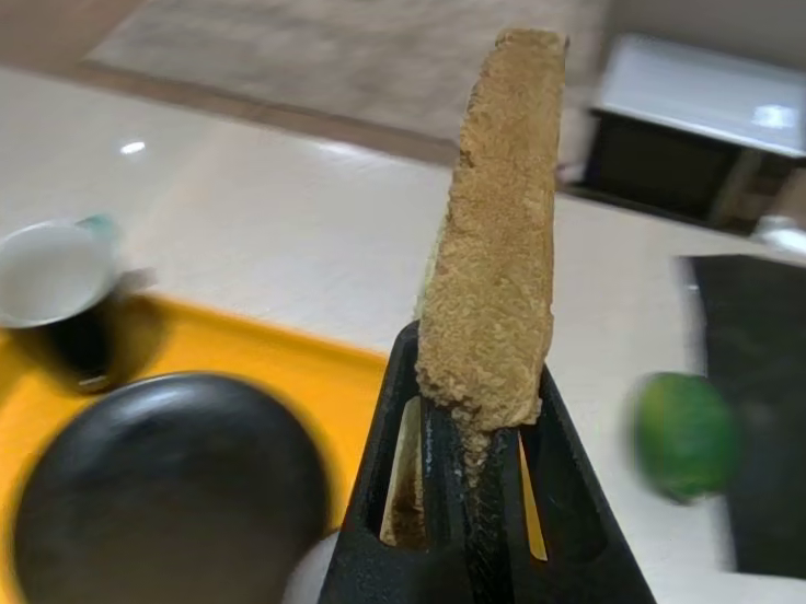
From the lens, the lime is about 447mm away.
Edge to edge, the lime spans 64mm.
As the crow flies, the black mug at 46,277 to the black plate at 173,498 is 182mm.
